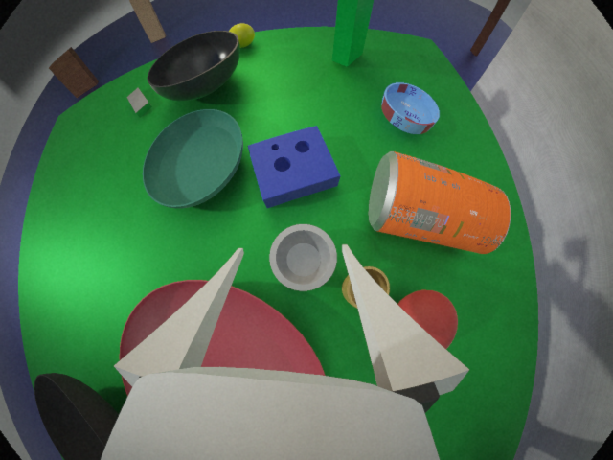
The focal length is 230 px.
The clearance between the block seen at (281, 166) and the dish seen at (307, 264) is 0.030 m.
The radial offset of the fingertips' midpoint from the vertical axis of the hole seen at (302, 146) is 0.100 m.
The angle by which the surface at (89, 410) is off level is 85°.
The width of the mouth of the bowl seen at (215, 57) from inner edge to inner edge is 0.120 m.
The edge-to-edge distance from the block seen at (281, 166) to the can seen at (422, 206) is 0.031 m.
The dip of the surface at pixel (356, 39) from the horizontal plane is 90°.
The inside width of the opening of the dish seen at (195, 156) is 0.113 m.
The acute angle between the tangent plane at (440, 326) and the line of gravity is 83°.
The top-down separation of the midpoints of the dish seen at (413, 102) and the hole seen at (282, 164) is 0.174 m.
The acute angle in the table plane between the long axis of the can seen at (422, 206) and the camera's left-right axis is 12°.
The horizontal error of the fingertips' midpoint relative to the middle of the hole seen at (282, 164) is 0.082 m.
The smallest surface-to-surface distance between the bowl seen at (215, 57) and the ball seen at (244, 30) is 0.030 m.
